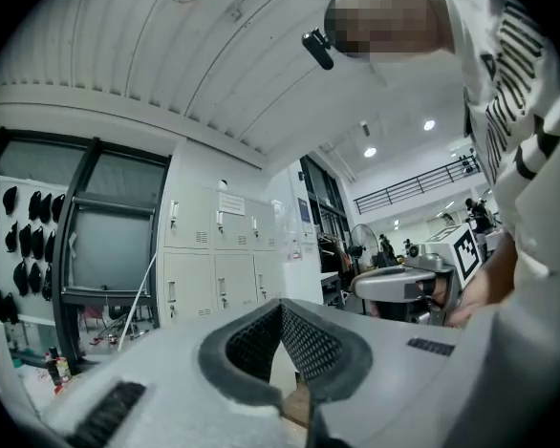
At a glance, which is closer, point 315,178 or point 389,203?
point 315,178

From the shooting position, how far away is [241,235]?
1.01 metres

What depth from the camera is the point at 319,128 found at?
148.4cm

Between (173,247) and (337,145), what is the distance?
222.45 inches

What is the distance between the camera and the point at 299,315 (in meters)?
0.08

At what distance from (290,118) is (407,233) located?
21.271ft

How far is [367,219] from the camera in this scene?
572.3 cm

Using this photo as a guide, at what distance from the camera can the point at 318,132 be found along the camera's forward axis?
149.5 centimetres

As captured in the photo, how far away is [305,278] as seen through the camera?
4.269 feet

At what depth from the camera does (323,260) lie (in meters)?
2.52

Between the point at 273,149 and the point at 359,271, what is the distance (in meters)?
2.21

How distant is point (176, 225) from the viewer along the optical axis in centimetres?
70.7

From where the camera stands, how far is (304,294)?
122.1 cm

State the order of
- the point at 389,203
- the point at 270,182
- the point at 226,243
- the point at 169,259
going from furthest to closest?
the point at 389,203 → the point at 270,182 → the point at 226,243 → the point at 169,259

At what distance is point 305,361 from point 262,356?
2.8 centimetres

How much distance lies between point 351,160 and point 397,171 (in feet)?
6.83

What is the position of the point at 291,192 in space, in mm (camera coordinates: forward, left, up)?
(2541, -214, 567)

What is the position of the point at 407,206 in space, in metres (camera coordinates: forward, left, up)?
(4.654, -5.105, 0.727)

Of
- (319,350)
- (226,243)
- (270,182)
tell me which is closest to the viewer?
(319,350)

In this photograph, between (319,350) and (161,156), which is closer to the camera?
(319,350)

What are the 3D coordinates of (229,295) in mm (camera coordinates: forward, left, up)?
(803, 311, -444)

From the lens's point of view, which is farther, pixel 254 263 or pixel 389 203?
pixel 389 203

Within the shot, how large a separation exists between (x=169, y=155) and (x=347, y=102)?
2.08 m
